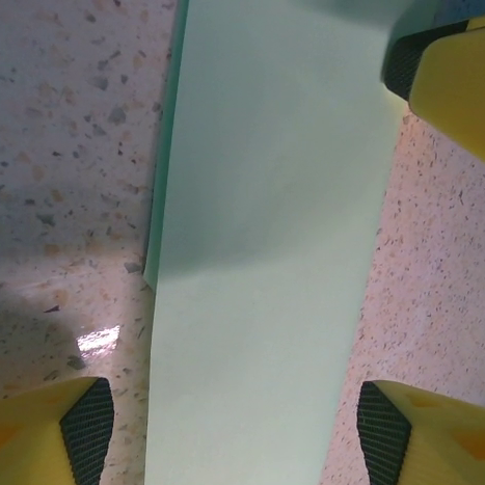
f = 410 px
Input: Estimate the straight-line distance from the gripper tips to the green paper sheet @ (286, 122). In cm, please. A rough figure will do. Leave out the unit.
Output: 7
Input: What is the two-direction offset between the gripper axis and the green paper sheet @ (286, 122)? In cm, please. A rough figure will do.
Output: right by 1 and up by 5
